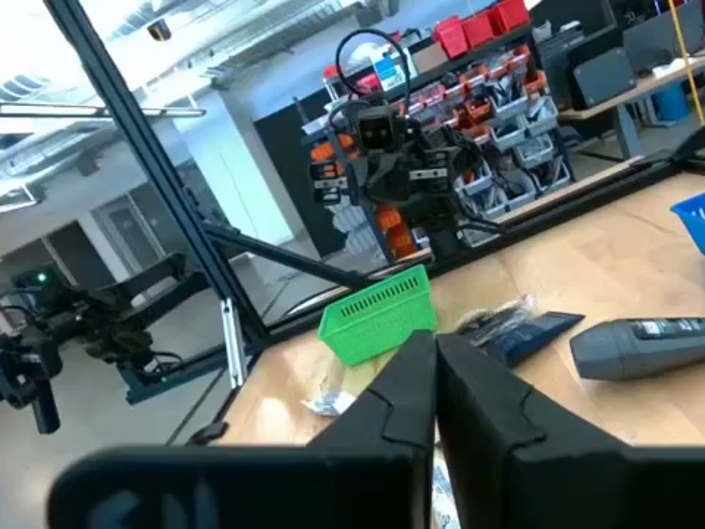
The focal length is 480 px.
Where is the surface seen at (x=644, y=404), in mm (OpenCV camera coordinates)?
(203, 98, 315)

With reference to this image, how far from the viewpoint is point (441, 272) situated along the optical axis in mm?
754

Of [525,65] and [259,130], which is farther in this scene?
[259,130]

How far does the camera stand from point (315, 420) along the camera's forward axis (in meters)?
0.516

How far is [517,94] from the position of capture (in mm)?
2160

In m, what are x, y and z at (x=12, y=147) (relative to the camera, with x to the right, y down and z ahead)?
(-2.979, -1.027, 4.363)

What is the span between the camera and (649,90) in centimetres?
195.8

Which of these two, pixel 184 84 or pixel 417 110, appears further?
pixel 184 84

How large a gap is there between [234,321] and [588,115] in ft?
6.254

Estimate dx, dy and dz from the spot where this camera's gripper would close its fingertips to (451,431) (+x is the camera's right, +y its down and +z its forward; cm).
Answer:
(0.0, 1.1, -2.3)

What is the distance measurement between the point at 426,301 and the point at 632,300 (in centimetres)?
21.9

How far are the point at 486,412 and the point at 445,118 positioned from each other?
238.6 centimetres

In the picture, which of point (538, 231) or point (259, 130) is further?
point (259, 130)

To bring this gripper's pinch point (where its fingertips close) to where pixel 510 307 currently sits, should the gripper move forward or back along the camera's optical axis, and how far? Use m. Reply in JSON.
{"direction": "forward", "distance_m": 0.424}

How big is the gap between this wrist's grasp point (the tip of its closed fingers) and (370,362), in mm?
487

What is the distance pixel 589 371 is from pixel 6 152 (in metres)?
5.243

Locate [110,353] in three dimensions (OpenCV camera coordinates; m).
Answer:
(-0.415, 0.153, 0.845)

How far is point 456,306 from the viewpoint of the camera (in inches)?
24.39

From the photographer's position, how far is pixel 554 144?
2.218 m

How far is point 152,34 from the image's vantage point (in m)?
4.179

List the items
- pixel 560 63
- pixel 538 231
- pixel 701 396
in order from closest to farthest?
pixel 701 396, pixel 538 231, pixel 560 63

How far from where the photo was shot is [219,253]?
0.786 meters

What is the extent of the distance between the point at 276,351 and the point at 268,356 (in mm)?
16

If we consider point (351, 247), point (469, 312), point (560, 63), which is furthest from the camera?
point (351, 247)

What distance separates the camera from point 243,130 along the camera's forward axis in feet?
16.244

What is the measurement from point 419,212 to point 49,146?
485.4cm

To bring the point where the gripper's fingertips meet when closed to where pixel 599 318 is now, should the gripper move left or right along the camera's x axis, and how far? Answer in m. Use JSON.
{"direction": "right", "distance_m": 0.218}
